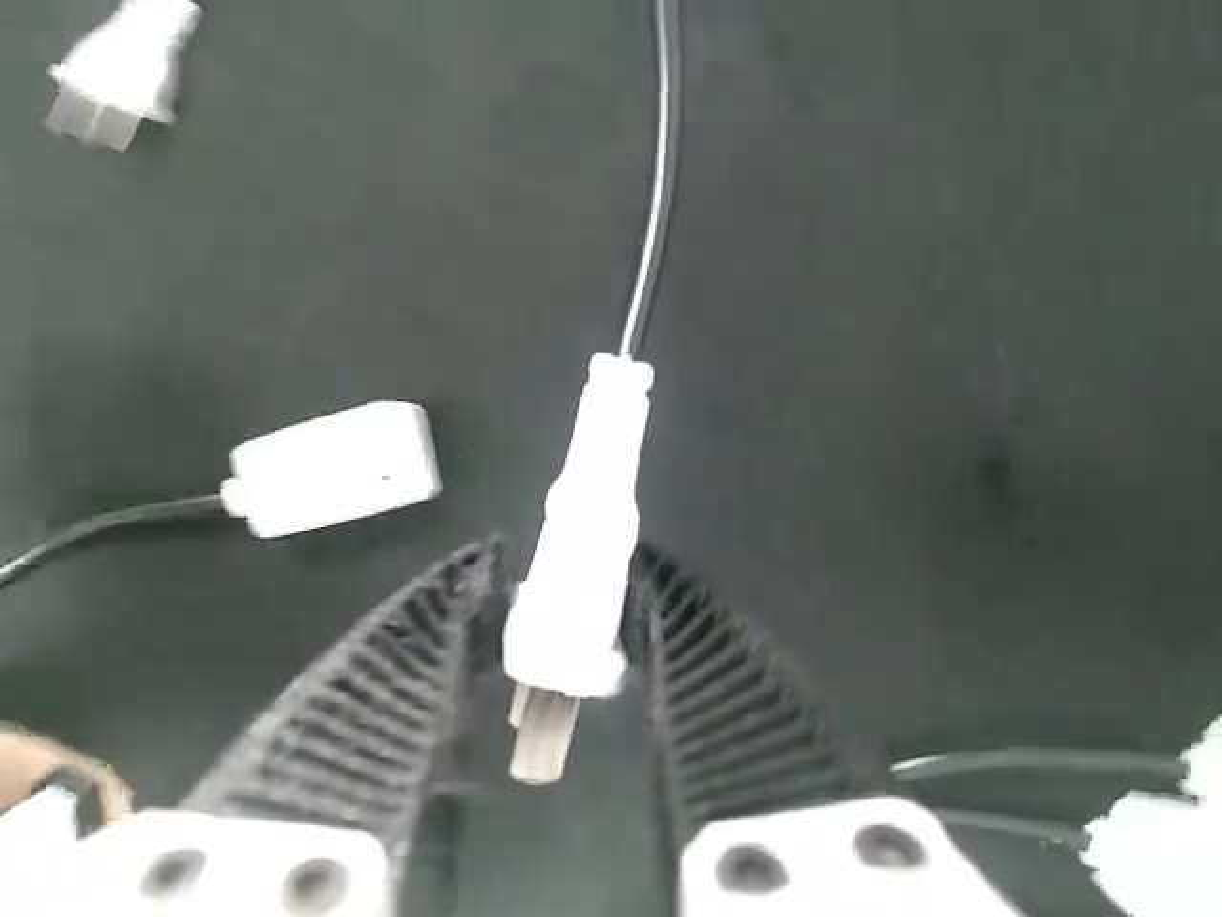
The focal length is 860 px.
Prompt: what depth is the white two-prong plug at
a) 117 mm b) 184 mm c) 290 mm
Response: a

Prompt: I'm curious how wide the white outlet socket is.
Response: 30 mm

Prompt: how long the white outlet socket is?
a) 232 mm b) 119 mm c) 61 mm
Response: c

